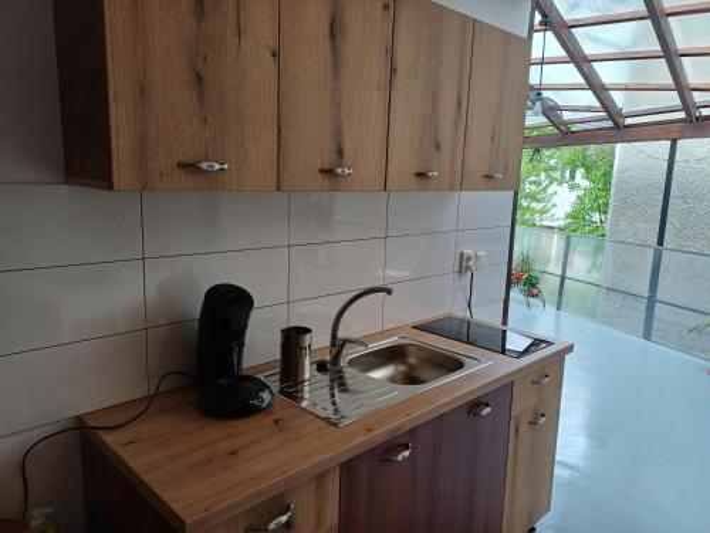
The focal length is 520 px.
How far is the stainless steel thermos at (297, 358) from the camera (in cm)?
152.0
